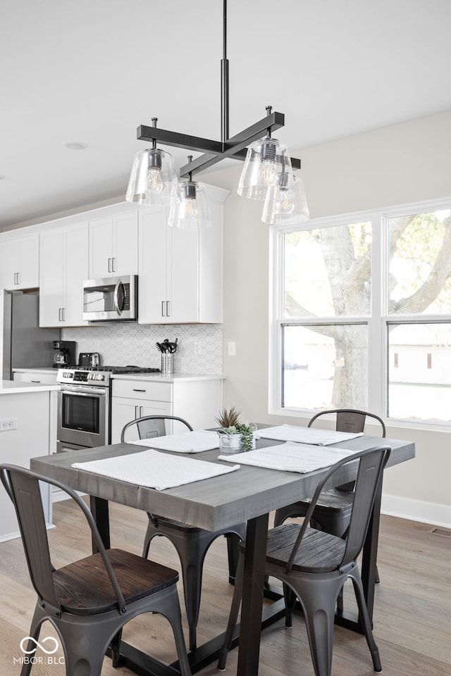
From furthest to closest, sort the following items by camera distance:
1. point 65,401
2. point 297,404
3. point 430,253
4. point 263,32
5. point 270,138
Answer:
point 65,401 > point 297,404 > point 430,253 > point 263,32 > point 270,138

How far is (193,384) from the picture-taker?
15.2 ft

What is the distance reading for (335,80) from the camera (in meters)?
3.23

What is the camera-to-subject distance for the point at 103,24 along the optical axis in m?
2.65

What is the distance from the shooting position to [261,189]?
2037 mm

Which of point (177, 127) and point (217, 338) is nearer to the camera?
point (177, 127)

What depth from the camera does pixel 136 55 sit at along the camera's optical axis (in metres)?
2.94

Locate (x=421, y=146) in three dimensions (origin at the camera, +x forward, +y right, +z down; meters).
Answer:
(3.77, 1.32, -1.29)

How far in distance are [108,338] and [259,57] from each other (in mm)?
3714

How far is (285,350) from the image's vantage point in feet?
15.0

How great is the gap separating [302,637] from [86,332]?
463 centimetres

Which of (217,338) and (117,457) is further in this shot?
(217,338)

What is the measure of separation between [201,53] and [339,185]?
163 cm

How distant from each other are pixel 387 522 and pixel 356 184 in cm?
239

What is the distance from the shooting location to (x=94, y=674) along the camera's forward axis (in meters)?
1.55

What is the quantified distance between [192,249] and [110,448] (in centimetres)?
267

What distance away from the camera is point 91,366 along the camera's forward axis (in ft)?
19.6

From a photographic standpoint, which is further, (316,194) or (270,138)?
(316,194)

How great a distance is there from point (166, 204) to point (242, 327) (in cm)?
266

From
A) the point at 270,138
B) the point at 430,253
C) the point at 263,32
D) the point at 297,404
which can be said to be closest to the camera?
the point at 270,138

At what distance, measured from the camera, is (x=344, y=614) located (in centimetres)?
239

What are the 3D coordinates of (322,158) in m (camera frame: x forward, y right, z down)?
(4.26, 0.74, -1.38)

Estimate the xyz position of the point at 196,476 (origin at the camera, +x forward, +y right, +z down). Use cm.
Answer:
(183, -10, 46)
